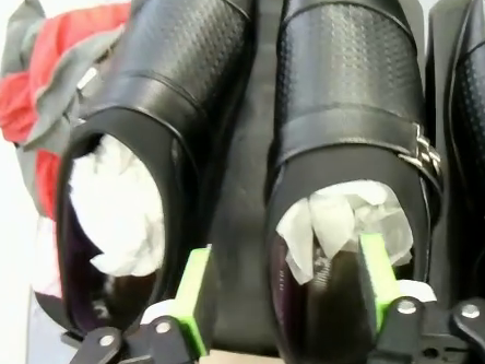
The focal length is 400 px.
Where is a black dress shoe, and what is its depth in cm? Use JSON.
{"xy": [166, 96], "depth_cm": 18.4}
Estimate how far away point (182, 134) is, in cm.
18.3
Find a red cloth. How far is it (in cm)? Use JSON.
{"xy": [67, 28], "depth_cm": 54.9}
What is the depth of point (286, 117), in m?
0.19
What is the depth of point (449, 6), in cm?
24.9
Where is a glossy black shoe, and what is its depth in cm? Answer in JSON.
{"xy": [349, 96], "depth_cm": 17.6}
